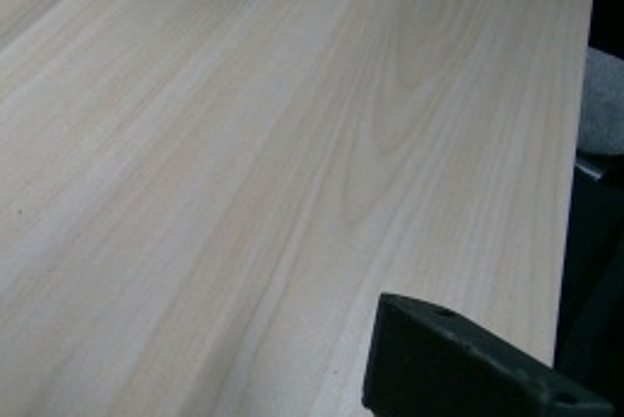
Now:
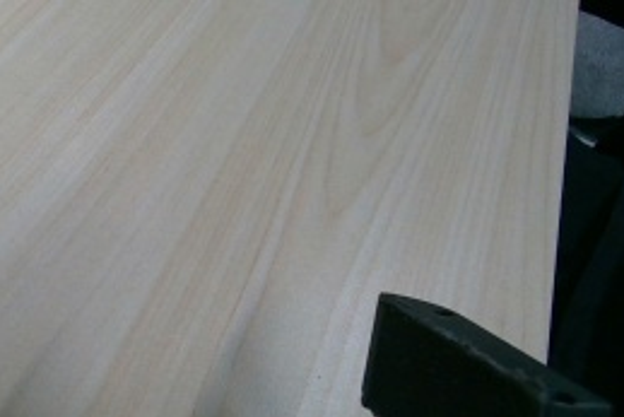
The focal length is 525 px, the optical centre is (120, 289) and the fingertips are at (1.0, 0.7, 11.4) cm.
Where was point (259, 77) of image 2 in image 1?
[283, 97]
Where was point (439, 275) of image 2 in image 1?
[450, 285]
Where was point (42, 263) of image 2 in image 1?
[79, 258]
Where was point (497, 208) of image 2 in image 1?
[506, 226]
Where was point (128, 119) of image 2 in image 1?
[161, 131]
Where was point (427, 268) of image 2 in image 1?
[438, 278]
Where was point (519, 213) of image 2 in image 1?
[527, 230]
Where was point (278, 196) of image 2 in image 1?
[299, 205]
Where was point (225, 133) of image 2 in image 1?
[250, 147]
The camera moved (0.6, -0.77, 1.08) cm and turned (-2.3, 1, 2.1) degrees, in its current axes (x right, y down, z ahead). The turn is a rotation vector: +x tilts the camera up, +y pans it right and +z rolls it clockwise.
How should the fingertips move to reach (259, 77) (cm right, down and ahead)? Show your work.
Match in image 1: (283, 97)
Lens distortion: small
Corrected for the turn = (283, 97) rotated by (2.3, -1, -2.1) degrees = (268, 68)
Parallax in x = 268 - 259 = 9 px, too small to triangulate
Depth ≈ 18.4 cm
Right of the camera = (x - centre x) · depth / focal length = (259 - 120) · 18.4 / 525 = 4.9 cm
Down from the camera = (y - centre y) · depth / focal length = (77 - 289) · 18.4 / 525 = -7.4 cm
Offset = (right, down, depth) - fingertips = (4.9, -7.4, 18.4) - (1.0, 0.7, 11.4) = (3.9, -8.1, 7.0) cm
Is that point where the fingertips would close? no
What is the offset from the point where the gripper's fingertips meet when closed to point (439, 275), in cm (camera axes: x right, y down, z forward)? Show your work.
Match in image 1: (450, 285)
Lens distortion: small
Corrected for the turn = (450, 285) rotated by (2.3, -1, -2.1) degrees = (437, 252)
Parallax in y = 252 - 275 = -23 px
Pixels from centre = 252 - 289 = -37 px
Depth = (focal length · move down - pixels from centre · move ahead) / parallax = (525 · (-0.77) - (-37) · 1.08) / (-23) = (-404.25 - (-39.96)) / (-23) = -364.29 / (-23) = 15.8 cm
Right of the camera = (x - centre x) · depth / focal length = (439 - 120) · 15.8 / 525 = 9.6 cm
Down from the camera = (y - centre y) · depth / focal length = (275 - 289) · 15.8 / 525 = -0.4 cm
Offset = (right, down, depth) - fingertips = (9.6, -0.4, 15.8) - (1.0, 0.7, 11.4) = (8.6, -1.1, 4.4) cm
Is that point where the fingertips would close? no
